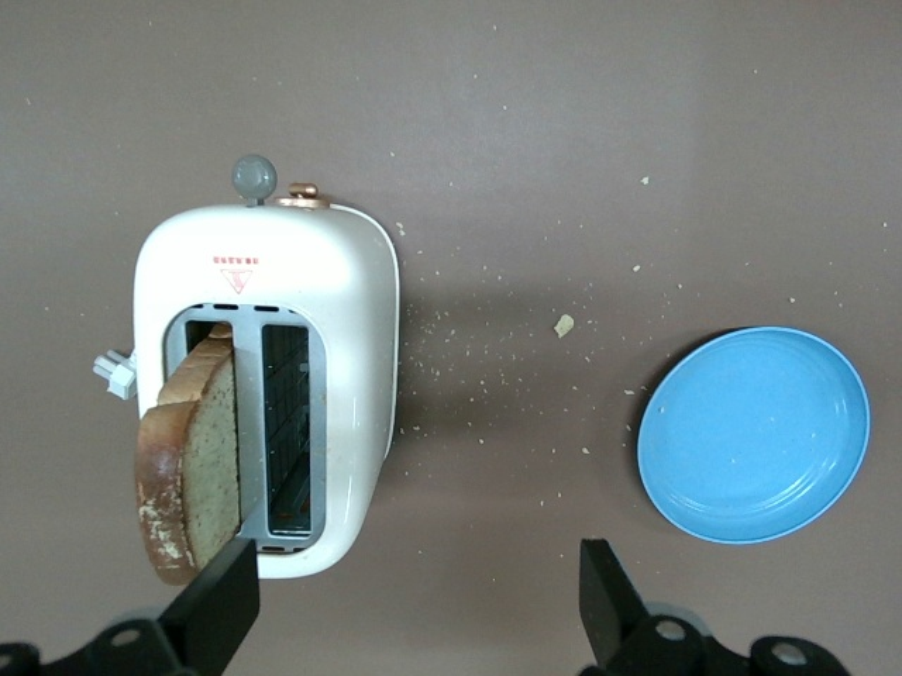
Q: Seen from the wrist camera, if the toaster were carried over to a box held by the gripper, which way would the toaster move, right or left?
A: Right.
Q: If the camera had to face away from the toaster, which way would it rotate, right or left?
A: Right.
